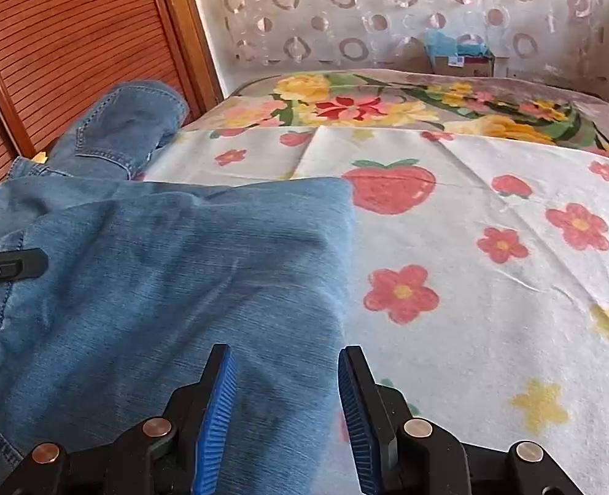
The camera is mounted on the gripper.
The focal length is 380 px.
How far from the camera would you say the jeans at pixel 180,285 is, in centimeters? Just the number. 19.2
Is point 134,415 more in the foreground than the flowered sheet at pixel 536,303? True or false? true
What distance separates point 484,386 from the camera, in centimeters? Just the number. 16.4
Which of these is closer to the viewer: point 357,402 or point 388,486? point 388,486
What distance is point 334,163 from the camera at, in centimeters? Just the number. 34.3
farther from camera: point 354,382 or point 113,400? point 113,400
